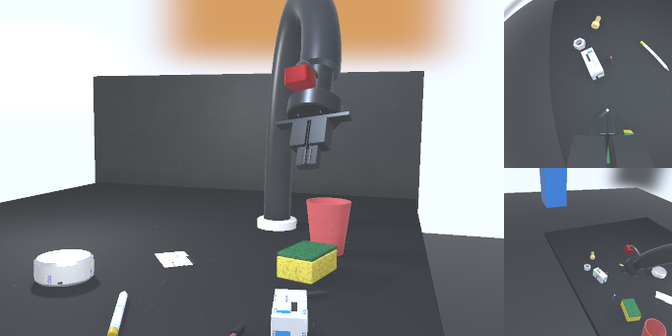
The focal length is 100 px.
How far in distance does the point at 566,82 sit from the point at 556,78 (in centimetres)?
4.7

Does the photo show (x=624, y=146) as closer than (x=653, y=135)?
Yes

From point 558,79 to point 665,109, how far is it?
367 mm

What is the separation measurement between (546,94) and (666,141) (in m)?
1.362

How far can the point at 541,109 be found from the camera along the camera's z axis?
1242mm

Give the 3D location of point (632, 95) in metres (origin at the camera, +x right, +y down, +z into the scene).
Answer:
(0.131, 0.034, 0.263)

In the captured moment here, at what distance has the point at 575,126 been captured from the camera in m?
0.278

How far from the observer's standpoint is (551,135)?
1.124m

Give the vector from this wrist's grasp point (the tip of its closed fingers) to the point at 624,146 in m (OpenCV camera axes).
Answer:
(0.007, 0.001, -0.043)

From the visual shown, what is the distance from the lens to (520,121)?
4.223ft

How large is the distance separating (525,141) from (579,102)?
1611 millimetres

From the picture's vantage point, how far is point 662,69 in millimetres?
257

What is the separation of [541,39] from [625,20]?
1768 millimetres

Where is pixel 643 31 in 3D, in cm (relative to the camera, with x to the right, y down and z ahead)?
(21.7, -20.8, 30.3)

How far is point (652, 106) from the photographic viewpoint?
0.241 metres

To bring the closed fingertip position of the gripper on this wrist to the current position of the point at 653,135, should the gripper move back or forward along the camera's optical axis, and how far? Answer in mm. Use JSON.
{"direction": "forward", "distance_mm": 121}

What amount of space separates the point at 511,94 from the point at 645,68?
6.714 feet

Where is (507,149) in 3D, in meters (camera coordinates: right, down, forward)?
(-1.762, 1.389, 1.239)

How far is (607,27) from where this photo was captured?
34.0 centimetres

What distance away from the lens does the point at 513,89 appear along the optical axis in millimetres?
1478

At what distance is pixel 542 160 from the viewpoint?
1057 mm
